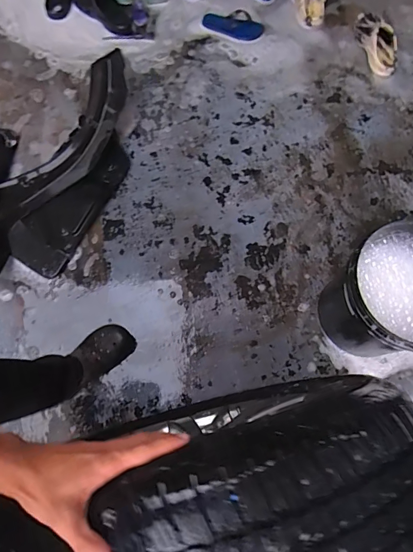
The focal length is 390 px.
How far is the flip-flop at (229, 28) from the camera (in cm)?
150.6
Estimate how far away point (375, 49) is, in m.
1.407
